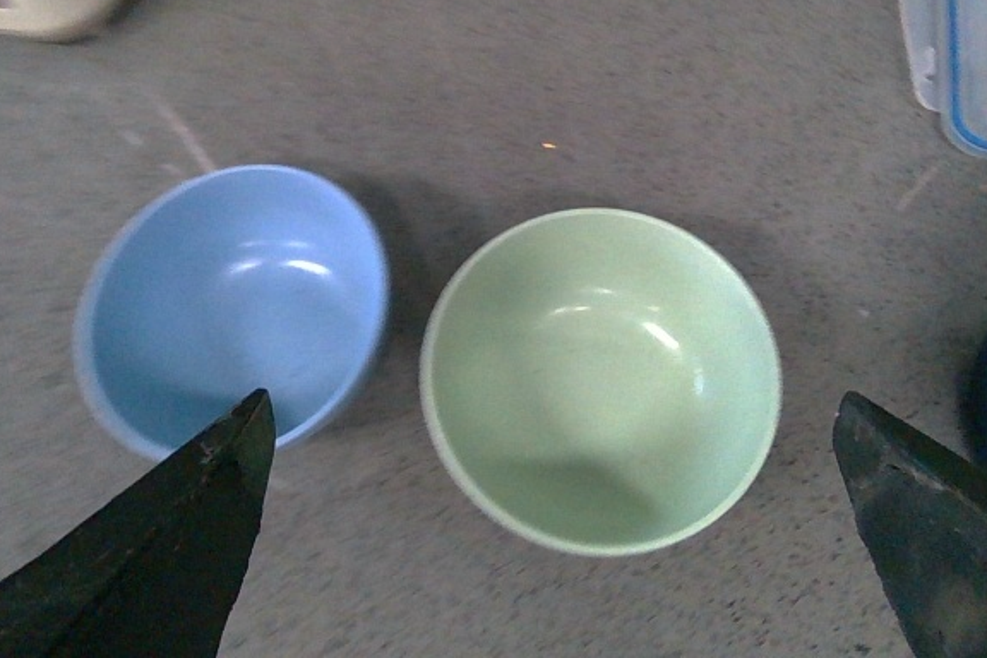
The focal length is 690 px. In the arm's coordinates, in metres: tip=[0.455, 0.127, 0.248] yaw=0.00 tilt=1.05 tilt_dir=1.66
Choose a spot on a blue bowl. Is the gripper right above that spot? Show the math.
Blue bowl: pixel (247, 281)
Where the gripper would land: (567, 545)
Error right in the picture ≈ -0.156 m
Error up in the picture ≈ 0.127 m
Picture right, in the arm's axes = (cos(yaw), sin(yaw)) = (cos(0.00), sin(0.00)) = (1.000, 0.000)
Picture up, in the arm's axes = (-sin(yaw), cos(yaw)) = (0.000, 1.000)
Move = error right * picture right + error up * picture up = -0.156 * (1.000, 0.000) + 0.127 * (0.000, 1.000) = (-0.156, 0.127) m
Goal = tip + move = (0.455, 0.127) + (-0.156, 0.127) = (0.299, 0.254) m
Distance to move = sqrt((-0.156)^2 + 0.127^2) = 0.201 m
Lined up (within 0.02 m)? 0.201 >= 0.02, so no
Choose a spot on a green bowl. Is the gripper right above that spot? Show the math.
Green bowl: pixel (602, 382)
Where the gripper would land: (567, 545)
Error right in the picture ≈ 0.018 m
Error up in the picture ≈ 0.075 m
Picture right, in the arm's axes = (cos(yaw), sin(yaw)) = (cos(0.00), sin(0.00)) = (1.000, 0.000)
Picture up, in the arm's axes = (-sin(yaw), cos(yaw)) = (0.000, 1.000)
Move = error right * picture right + error up * picture up = 0.018 * (1.000, 0.000) + 0.075 * (0.000, 1.000) = (0.018, 0.075) m
Goal = tip + move = (0.455, 0.127) + (0.018, 0.075) = (0.473, 0.202) m
Distance to move = sqrt(0.018^2 + 0.075^2) = 0.077 m
Lined up (within 0.02 m)? 0.077 >= 0.02, so no
